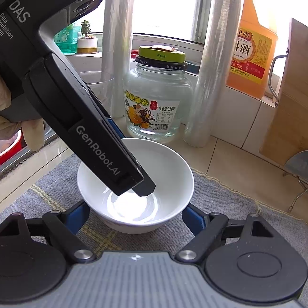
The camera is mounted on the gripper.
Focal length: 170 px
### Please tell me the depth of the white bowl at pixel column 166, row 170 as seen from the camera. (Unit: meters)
0.176 m

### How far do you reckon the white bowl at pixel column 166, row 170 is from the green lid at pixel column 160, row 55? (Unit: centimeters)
15.9 cm

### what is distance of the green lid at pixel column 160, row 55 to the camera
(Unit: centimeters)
21.8 cm

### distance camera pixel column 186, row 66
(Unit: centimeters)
24.7 cm

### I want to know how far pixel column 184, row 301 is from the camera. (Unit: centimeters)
3.4 cm

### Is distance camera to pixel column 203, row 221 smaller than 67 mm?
no

